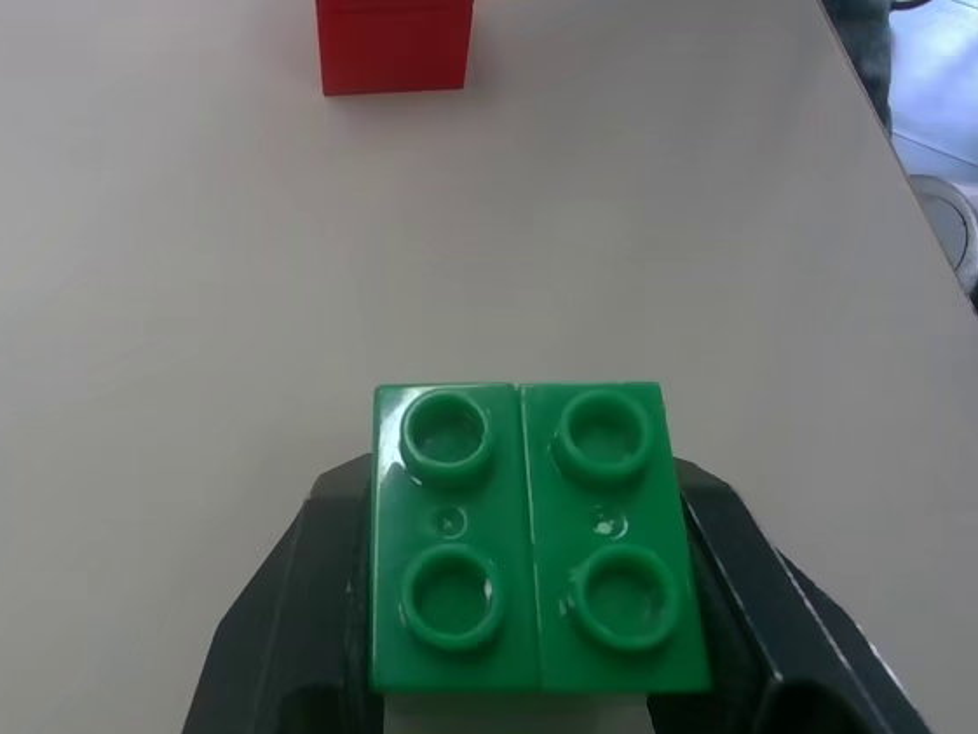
Q: Check whether the width of the studded green cube at pixel <532, 570> is under 2 centimetres. Return JSON.
A: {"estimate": false}
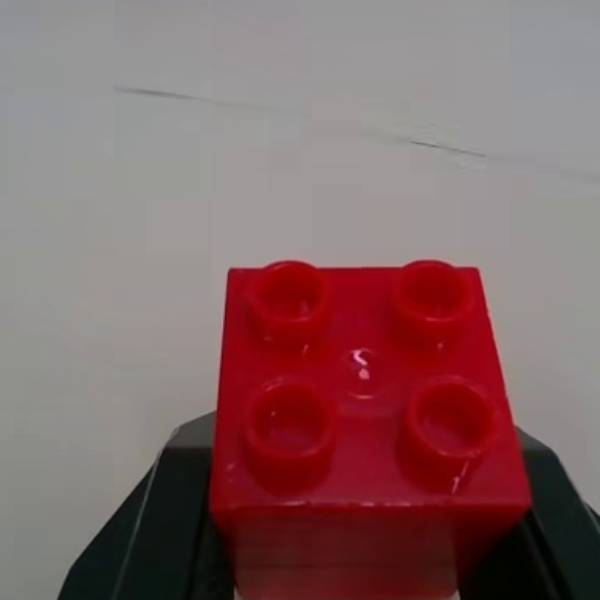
Q: Check whether the width of the red cube is under 2.2 centimetres. Return JSON.
A: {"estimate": false}
